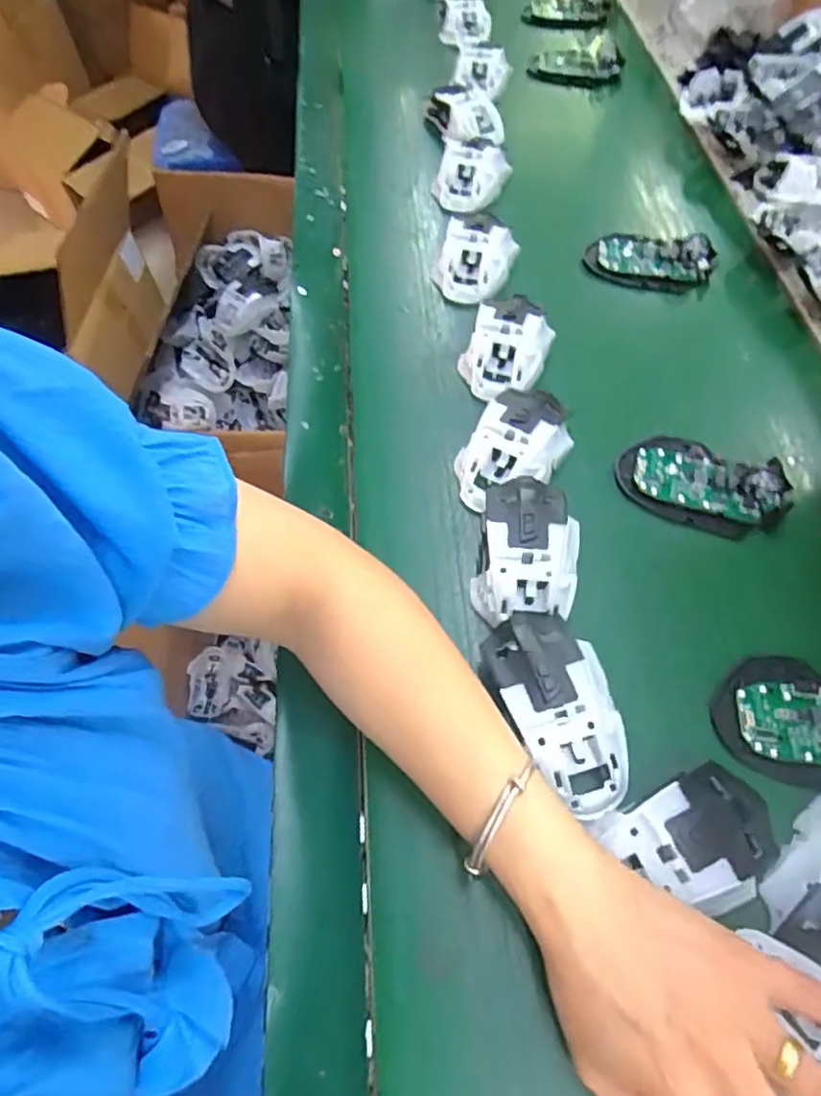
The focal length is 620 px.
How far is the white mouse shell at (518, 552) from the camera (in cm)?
41.6
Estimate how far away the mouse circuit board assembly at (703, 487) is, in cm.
45.0
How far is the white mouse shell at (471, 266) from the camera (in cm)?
58.5
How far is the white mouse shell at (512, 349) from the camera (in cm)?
52.0
